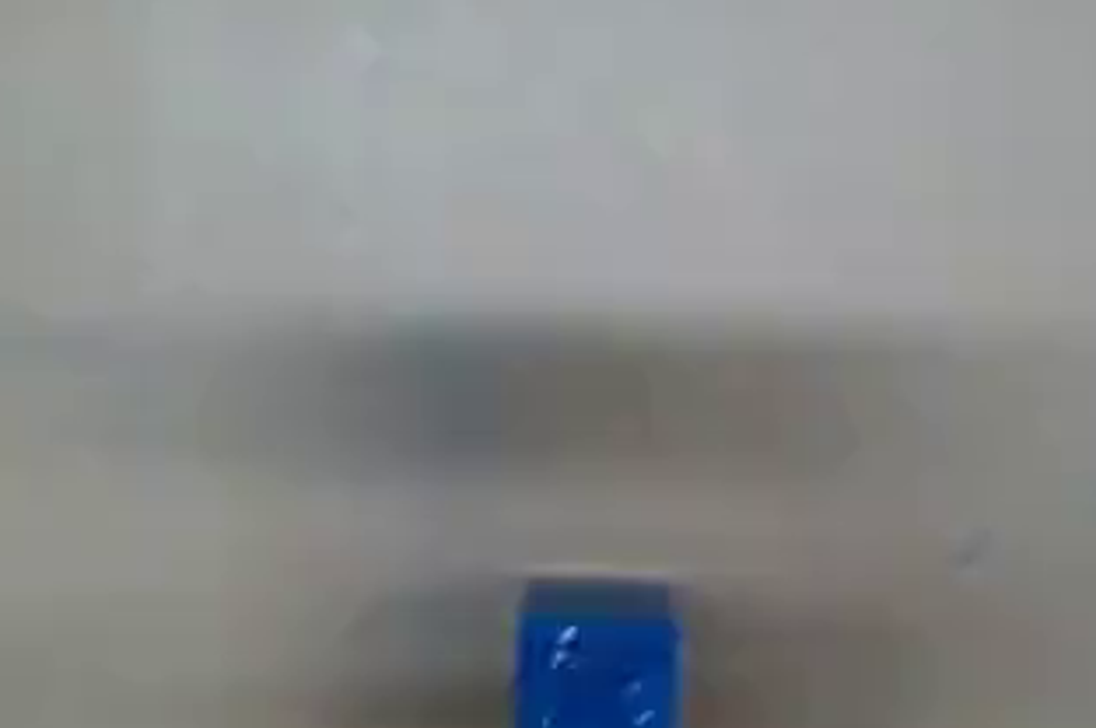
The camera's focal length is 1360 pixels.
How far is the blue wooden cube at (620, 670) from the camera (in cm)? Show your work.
Physical size ≈ 3.2 cm
Endpoints: (516, 670), (681, 670)
Size in pixels = 681 − 516 = 165 px
Distance = focal length × physical size ÷ size in pixels = 1360 × 3.2 ÷ 165 = 26.4 cm
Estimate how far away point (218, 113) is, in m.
0.278
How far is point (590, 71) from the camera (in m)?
0.279
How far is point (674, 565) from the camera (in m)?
0.297
